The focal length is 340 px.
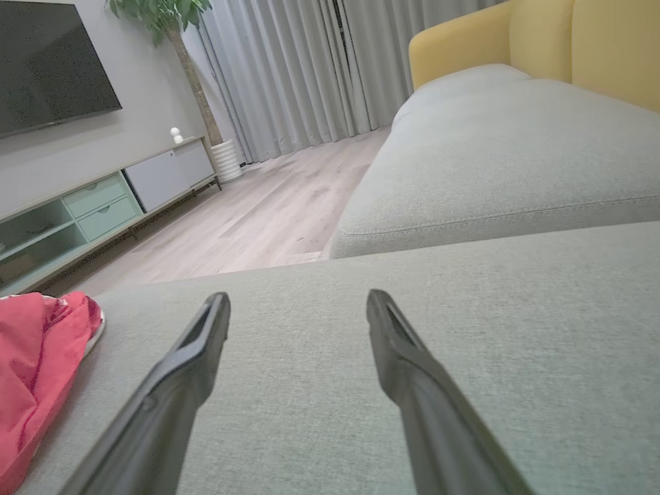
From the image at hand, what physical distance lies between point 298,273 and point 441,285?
16.0 centimetres

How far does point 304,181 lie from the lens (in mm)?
2393

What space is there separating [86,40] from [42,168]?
3.277 ft

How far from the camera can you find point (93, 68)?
2.282 meters

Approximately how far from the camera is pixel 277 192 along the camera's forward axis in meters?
2.367

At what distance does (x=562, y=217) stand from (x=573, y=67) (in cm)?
108.6

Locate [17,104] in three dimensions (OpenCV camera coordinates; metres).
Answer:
(-1.817, -0.844, 1.811)

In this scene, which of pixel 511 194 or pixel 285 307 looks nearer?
pixel 285 307

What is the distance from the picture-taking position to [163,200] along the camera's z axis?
7.796ft

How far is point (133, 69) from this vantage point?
2716 mm

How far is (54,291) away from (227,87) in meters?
2.766

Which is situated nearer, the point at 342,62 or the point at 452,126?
the point at 452,126

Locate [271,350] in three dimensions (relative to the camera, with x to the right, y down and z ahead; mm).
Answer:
(-44, 78, 249)

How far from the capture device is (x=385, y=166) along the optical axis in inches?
29.78

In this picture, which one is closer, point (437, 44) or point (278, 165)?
point (437, 44)

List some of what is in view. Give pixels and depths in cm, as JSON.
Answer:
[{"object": "yellow backrest", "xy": [643, 55], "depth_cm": 75.6}]

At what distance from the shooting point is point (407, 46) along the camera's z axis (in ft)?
10.356

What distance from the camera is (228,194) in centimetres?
282.6
